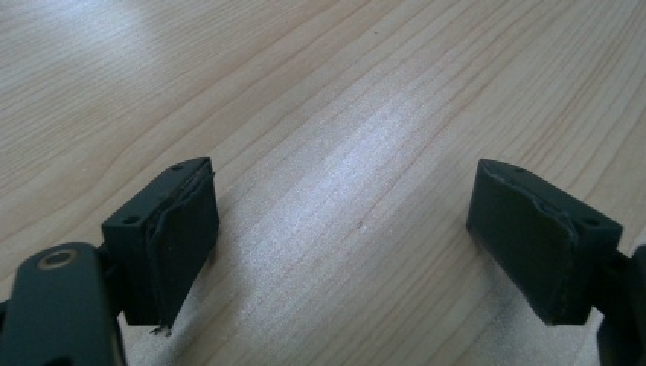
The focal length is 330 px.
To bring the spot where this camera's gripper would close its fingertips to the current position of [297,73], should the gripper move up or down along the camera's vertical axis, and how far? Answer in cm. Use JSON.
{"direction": "up", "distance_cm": 4.9}

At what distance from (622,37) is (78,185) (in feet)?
0.714

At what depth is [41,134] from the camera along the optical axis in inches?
4.50

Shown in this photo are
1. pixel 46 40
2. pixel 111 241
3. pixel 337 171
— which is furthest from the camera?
pixel 46 40

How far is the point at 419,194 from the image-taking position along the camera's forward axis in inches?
4.21

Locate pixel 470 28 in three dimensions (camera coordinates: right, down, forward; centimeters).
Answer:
(6.3, -6.6, 14.0)

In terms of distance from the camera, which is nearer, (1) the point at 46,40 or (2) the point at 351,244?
(2) the point at 351,244

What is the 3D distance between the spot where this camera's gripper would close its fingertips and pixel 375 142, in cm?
2.2

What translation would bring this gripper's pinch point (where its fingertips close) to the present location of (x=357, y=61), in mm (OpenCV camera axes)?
(4, -54, 18)

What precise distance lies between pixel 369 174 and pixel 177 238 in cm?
6.3

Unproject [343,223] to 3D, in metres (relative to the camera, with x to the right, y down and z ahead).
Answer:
(0.007, 0.013, 0.103)

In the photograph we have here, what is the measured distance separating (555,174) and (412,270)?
0.061 meters

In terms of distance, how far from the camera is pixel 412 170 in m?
0.111

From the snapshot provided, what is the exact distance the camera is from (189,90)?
0.123 meters

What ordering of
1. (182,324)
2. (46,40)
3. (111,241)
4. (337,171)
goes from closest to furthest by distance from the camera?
(111,241)
(182,324)
(337,171)
(46,40)

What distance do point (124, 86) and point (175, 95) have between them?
2.1 centimetres

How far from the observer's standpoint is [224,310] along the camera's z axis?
9.1cm

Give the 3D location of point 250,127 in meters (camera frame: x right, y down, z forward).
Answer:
(-0.025, -0.019, 0.117)

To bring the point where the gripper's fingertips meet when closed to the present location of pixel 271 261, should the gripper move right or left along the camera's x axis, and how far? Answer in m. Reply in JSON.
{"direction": "left", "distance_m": 0.025}

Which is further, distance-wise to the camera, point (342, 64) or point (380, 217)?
point (342, 64)

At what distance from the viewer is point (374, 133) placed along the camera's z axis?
0.117 meters

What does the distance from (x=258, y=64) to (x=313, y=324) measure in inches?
3.79

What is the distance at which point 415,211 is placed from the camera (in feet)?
0.343

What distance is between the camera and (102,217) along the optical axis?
4.01 inches

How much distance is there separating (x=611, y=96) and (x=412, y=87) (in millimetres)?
76

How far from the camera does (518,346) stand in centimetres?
8.8

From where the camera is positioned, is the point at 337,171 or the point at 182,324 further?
the point at 337,171
